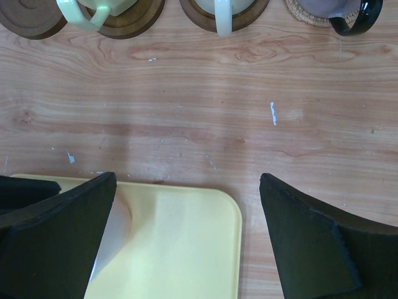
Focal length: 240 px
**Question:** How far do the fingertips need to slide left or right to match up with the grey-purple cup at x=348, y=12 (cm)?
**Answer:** Roughly 15.7 centimeters right.

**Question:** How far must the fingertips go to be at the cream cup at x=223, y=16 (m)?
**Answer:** About 0.145 meters.

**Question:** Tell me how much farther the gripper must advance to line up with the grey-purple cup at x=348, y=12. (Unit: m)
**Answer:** Something like 0.176 meters.

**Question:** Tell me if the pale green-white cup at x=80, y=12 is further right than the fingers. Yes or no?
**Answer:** No

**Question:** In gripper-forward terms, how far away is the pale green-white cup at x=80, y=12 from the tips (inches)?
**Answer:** That'd be 5.1 inches.

